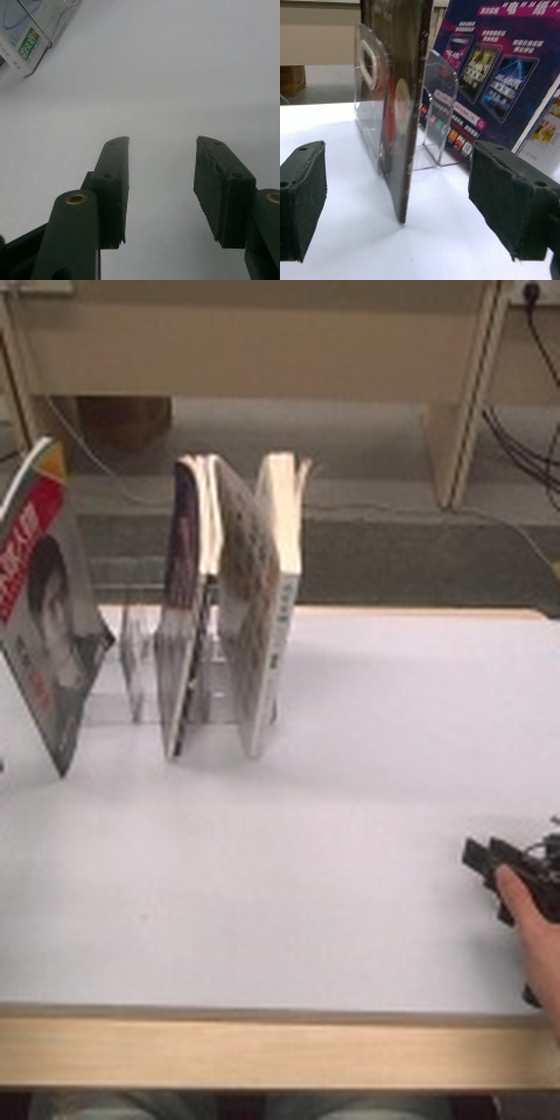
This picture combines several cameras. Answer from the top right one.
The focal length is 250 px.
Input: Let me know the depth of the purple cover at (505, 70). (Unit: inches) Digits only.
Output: 11.5
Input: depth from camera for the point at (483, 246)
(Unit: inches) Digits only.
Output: 9.9
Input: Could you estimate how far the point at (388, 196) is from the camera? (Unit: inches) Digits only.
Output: 11.0
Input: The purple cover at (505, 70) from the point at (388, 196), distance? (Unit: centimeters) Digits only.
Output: 18.9
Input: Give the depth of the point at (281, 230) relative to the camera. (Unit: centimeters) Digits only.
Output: 6.5
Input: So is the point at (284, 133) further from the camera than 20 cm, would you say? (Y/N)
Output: Y
